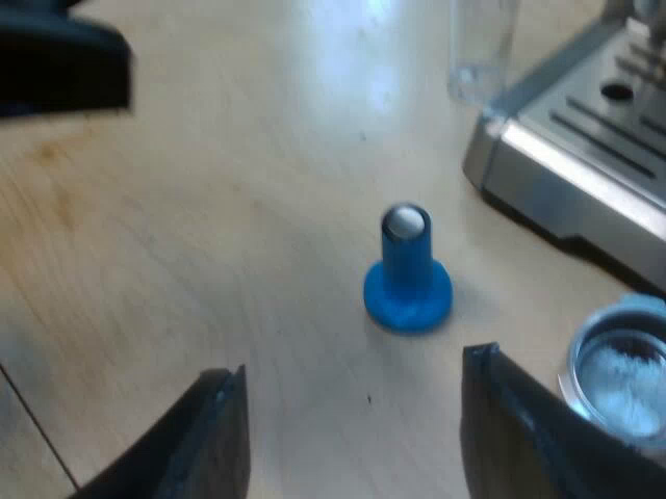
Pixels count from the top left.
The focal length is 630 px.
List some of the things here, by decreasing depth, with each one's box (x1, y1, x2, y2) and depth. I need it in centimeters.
clear glass: [449, 0, 519, 105], 40.8 cm
silver espresso machine: [463, 0, 666, 293], 34.6 cm
blue plastic tamper: [363, 204, 453, 335], 33.7 cm
round metal cup: [559, 295, 666, 464], 28.3 cm

